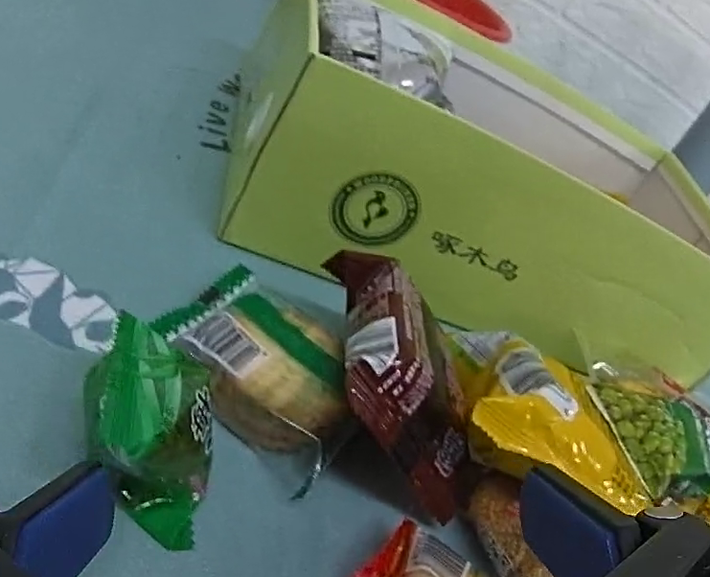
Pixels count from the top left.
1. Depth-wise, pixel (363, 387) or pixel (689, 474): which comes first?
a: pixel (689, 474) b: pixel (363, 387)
b: pixel (363, 387)
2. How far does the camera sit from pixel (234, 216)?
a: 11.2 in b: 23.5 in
a: 11.2 in
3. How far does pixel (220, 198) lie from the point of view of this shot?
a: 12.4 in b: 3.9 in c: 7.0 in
a: 12.4 in
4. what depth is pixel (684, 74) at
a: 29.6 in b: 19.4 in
a: 29.6 in
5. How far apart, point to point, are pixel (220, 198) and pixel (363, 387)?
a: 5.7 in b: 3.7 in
a: 5.7 in
